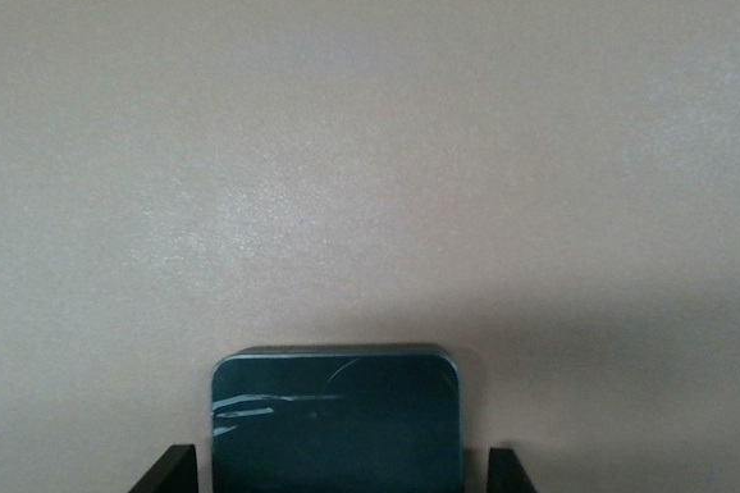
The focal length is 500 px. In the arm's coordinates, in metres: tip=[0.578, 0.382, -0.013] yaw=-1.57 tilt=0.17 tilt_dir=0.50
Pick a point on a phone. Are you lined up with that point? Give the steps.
Phone: pixel (338, 473)
Going straight down, the gripper lands at: (347, 460)
Gap right in the picture ≈ 0.000 m
Gap up in the picture ≈ 0.003 m
Picture right, in the arm's axes = (cos(yaw), sin(yaw)) = (cos(-1.57), sin(-1.57)) = (0.001, -1.000)
Picture up, in the arm's axes = (-sin(yaw), cos(yaw)) = (1.000, 0.001)
Move = gap right × picture right + gap up × picture up = 0.000 × (0.001, -1.000) + 0.003 × (1.000, 0.001) = (0.003, 0.000) m
Goal = tip + move = (0.578, 0.382) + (0.003, 0.000) = (0.581, 0.382) m
Length of the move = √(0.003² + 0.000²) = 0.003 m
Lined up (within 0.02 m)? 0.003 < 0.02, so yes
